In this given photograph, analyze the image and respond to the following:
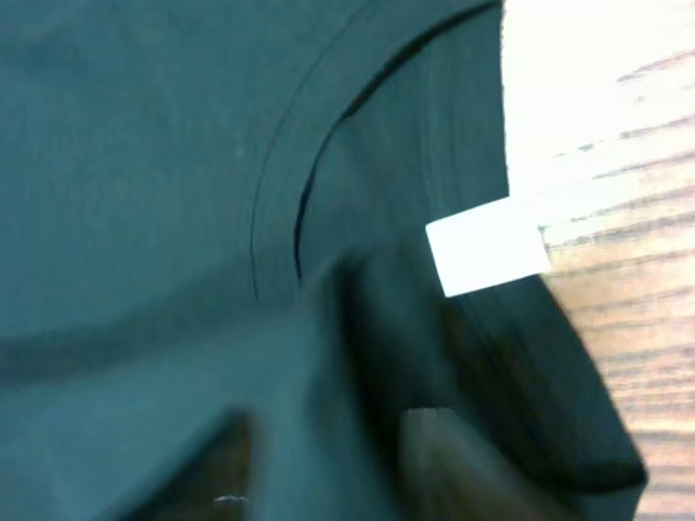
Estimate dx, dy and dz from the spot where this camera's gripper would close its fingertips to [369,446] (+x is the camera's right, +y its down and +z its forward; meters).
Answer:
(0.012, 0.038, 0.088)

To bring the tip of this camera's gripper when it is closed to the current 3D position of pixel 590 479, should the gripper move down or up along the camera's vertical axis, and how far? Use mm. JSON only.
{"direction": "down", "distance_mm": 41}

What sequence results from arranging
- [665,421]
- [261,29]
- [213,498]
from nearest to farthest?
[213,498]
[665,421]
[261,29]

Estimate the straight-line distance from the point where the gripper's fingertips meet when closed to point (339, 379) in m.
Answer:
0.089

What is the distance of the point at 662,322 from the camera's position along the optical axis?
156 millimetres

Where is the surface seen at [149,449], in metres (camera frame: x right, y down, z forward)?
(-0.092, 0.088, 0.214)

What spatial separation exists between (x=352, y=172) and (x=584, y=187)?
0.082m

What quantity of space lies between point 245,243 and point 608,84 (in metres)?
0.145

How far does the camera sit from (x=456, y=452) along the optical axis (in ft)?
0.235

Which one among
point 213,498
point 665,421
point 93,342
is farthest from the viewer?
point 93,342

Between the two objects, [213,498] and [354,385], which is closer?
[213,498]

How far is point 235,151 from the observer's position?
0.649ft

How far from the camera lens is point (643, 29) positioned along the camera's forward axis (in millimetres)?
154

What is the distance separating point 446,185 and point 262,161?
7.6cm

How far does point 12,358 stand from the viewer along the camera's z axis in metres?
0.235

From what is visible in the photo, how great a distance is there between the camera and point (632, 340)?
0.519ft

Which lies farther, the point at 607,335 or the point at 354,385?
the point at 354,385

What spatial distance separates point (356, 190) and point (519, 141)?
2.40 inches

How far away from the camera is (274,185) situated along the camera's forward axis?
0.193 meters

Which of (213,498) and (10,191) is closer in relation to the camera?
(213,498)

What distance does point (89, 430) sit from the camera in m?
0.224

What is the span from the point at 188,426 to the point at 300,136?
136 mm

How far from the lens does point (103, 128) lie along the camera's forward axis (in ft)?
0.715

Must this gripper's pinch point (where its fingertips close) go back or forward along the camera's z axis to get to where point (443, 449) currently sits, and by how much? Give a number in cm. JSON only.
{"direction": "back", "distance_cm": 2.2}

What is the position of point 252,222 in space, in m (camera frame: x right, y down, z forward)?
(-0.040, -0.016, 0.196)

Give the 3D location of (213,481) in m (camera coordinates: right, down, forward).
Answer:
(-0.018, 0.030, 0.064)

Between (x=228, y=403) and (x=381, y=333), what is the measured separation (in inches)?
2.97
